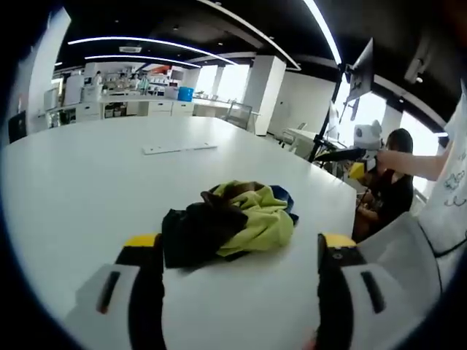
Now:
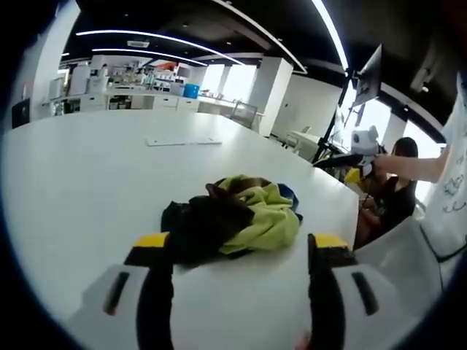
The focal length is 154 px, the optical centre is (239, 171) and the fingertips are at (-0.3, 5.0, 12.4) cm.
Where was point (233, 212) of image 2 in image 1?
[227, 217]
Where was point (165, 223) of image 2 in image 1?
[164, 230]
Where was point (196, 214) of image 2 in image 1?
[193, 221]
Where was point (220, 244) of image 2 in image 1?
[217, 248]
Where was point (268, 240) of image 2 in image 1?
[263, 242]
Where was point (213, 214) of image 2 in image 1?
[209, 220]
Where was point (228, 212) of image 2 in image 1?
[223, 218]
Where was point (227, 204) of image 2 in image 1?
[222, 210]
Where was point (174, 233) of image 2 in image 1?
[173, 239]
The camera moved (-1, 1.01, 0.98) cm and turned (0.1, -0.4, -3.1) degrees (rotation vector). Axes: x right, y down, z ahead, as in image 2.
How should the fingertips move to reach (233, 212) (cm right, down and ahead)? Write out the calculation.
Same point in image 1: (227, 217)
Lens distortion: small
With the camera's turn undone = (227, 217) rotated by (-0.1, 0.4, 3.1) degrees = (226, 217)
Disparity in x = 226 - 233 = -7 px, too small to triangulate
Estimated depth ≈ 20.7 cm
Right of the camera = (x - centre x) × depth / focal length = (233 - 239) × 20.7 / 154 = -0.8 cm
Down from the camera = (y - centre y) × depth / focal length = (212 - 171) × 20.7 / 154 = 5.5 cm
From the fingertips = (right, down, depth) - fingertips = (-0.8, 5.5, 20.7) - (-0.3, 5.0, 12.4) = (-0.5, 0.5, 8.3) cm
If I closed now, would that point be between the fingertips? no
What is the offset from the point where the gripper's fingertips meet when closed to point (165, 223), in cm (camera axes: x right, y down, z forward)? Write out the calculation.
Same point in image 1: (164, 230)
Lens distortion: too large to triangulate
Estimated depth ≈ 19.7 cm
Right of the camera ≈ -10.8 cm
Down from the camera ≈ 7.6 cm
From the fingertips = (right, down, depth) - fingertips = (-10.8, 7.6, 19.7) - (-0.3, 5.0, 12.4) = (-10.5, 2.6, 7.3) cm
If I closed now, would that point be between the fingertips? no
